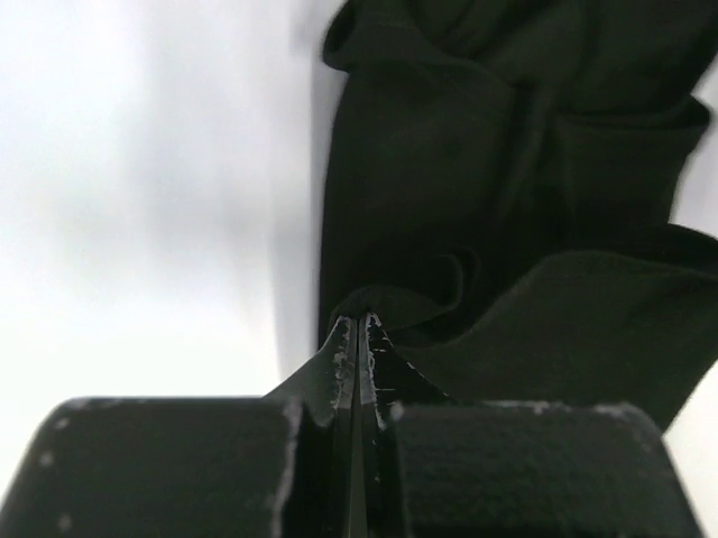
Q1. Say the depth of point [65, 469].
a: 0.03 m
b: 0.06 m
A1. a: 0.03 m

Q2. Say the depth of point [138, 290].
a: 0.04 m
b: 0.08 m
c: 0.17 m
A2. c: 0.17 m

Q3. Say the depth of point [445, 209].
a: 0.20 m
b: 0.05 m
c: 0.02 m
d: 0.10 m
A3. a: 0.20 m

Q4. Say the depth of point [229, 276].
a: 0.25 m
b: 0.18 m
A4. b: 0.18 m

Q5. Say the depth of point [325, 184].
a: 0.18 m
b: 0.33 m
A5. a: 0.18 m

